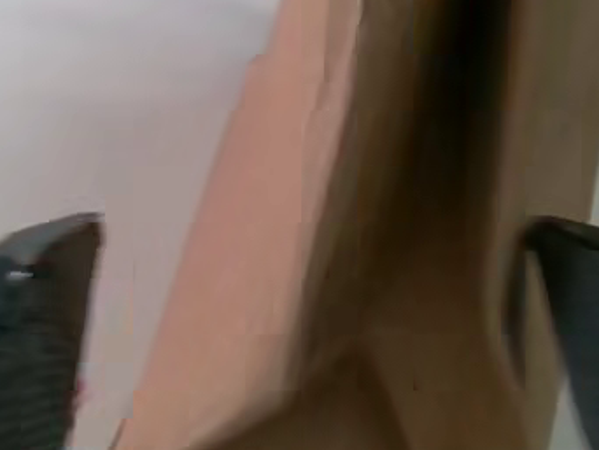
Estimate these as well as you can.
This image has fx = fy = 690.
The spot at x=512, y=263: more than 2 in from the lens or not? Yes.
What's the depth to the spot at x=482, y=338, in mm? 97 mm.
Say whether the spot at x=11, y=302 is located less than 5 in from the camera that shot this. Yes.
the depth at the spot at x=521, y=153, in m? 0.090 m.
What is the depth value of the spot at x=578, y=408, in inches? 3.5 in.
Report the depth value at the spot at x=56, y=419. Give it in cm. 7.9 cm.
